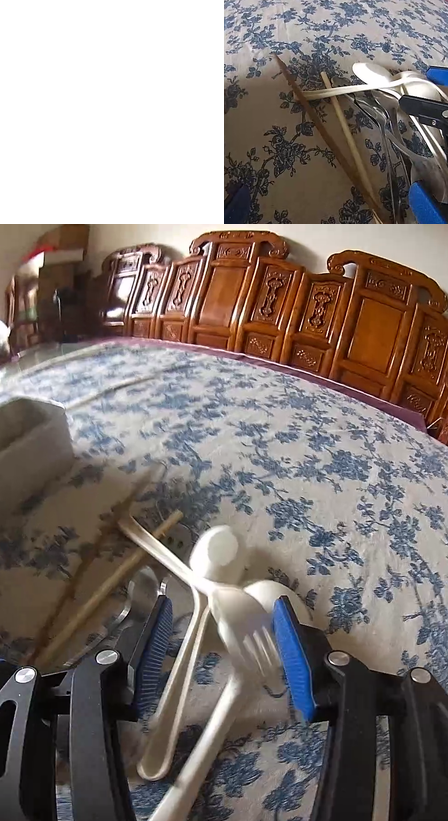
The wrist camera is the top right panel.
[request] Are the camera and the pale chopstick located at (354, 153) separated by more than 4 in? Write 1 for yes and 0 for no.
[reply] 1
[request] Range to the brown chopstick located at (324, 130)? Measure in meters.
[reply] Roughly 0.178 m.
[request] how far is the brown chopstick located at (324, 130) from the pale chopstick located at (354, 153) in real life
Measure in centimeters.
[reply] About 3.4 cm.
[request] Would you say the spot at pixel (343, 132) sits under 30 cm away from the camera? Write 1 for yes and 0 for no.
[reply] 1
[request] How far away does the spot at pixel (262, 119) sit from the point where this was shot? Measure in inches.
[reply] Looks like 7.0 in.
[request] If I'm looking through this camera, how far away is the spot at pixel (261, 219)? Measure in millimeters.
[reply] The camera is 125 mm from the spot at pixel (261, 219).
